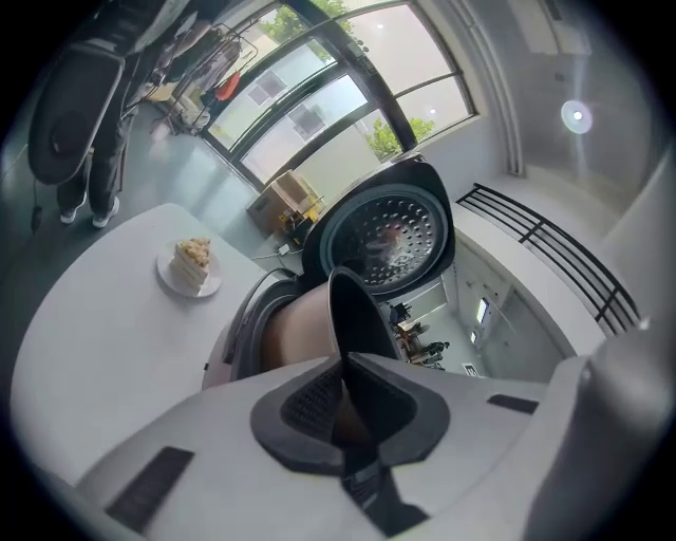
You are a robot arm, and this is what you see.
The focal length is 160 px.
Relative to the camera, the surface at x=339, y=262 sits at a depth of 11.2 in.
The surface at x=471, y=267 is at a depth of 114.7 in.
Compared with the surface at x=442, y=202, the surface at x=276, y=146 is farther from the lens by 72.2 in.
